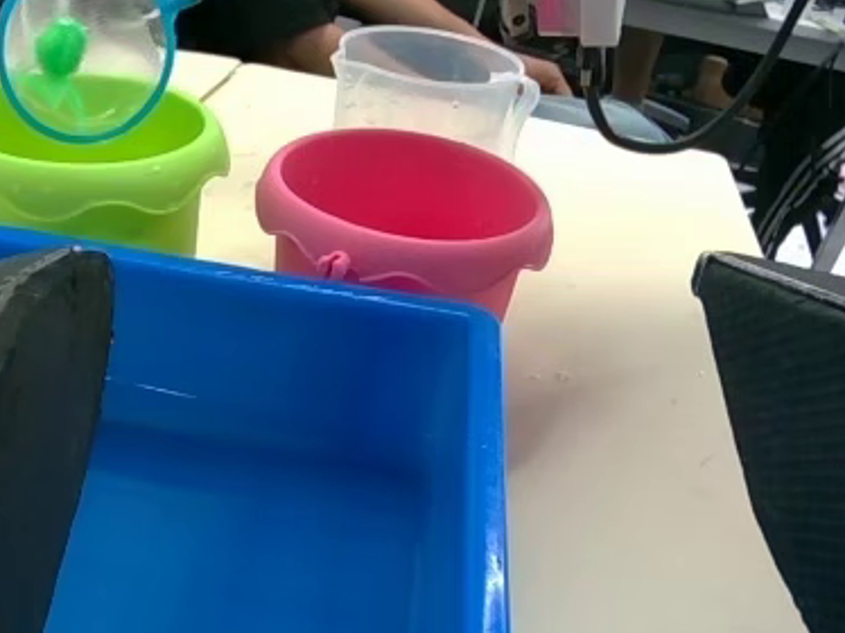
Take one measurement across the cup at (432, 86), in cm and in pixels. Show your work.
Physical size ≈ 10.5 cm
Edges: (335, 69), (533, 105)
Size in pixels = √((533 − 335)² + (105 − 69)²) = 201 px
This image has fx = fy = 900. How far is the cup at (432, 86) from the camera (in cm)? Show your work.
Distance from the camera = focal length × physical size ÷ size in pixels = 900 × 10.5 ÷ 201 = 47.0 cm
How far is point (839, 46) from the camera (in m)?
1.094
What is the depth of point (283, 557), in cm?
28.6
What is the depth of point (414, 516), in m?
0.308
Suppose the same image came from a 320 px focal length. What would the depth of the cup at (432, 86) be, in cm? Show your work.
Distance from the camera = focal length × physical size ÷ size in pixels = 320 × 10.5 ÷ 201 = 16.7 cm
